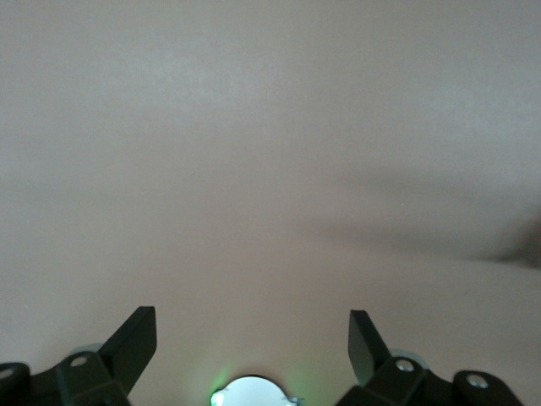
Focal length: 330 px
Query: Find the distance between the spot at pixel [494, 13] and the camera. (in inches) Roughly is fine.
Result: Roughly 19 inches from the viewpoint.
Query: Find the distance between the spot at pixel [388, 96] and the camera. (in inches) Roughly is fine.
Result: Roughly 21 inches from the viewpoint.
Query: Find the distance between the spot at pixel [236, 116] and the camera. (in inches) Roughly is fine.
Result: Roughly 22 inches from the viewpoint.
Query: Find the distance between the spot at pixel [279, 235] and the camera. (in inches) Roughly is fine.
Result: Roughly 24 inches from the viewpoint.
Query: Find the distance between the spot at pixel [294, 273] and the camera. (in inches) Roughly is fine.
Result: Roughly 24 inches from the viewpoint.
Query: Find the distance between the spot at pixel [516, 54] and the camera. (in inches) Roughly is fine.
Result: Roughly 20 inches from the viewpoint.
